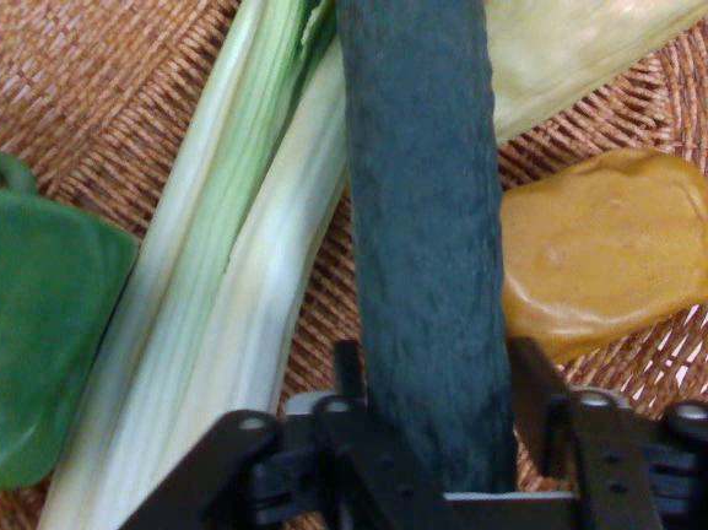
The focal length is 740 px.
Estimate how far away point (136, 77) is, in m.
0.252
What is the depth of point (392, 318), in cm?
16.5
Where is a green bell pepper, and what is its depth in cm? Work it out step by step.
Position in the image: (25, 270)
Edge pixels: (30, 173), (30, 483)
Size in pixels = 483 - 173 = 310 px
Real size ≈ 8.3 cm
Distance from the camera = focal length · real size / size in pixels = 740 · 8.3 / 310 = 19.8 cm
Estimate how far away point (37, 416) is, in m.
0.187
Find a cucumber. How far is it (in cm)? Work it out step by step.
Position in the image: (422, 153)
Edge pixels: (355, 250), (499, 240)
Size in pixels = √((499 - 355)² + (250 - 240)²) = 144 px
Real size ≈ 3.4 cm
Distance from the camera = focal length · real size / size in pixels = 740 · 3.4 / 144 = 17.5 cm
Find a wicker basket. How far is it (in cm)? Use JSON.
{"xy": [85, 86], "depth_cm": 24.6}
